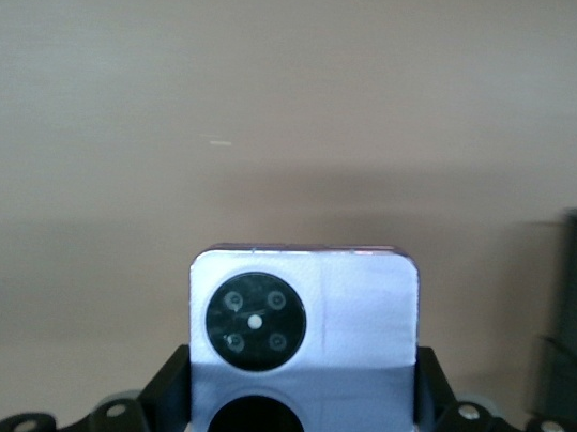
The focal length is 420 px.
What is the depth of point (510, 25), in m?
0.348
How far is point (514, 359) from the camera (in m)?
0.423
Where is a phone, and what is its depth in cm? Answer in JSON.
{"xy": [304, 340], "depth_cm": 13.5}
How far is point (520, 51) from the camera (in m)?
0.355
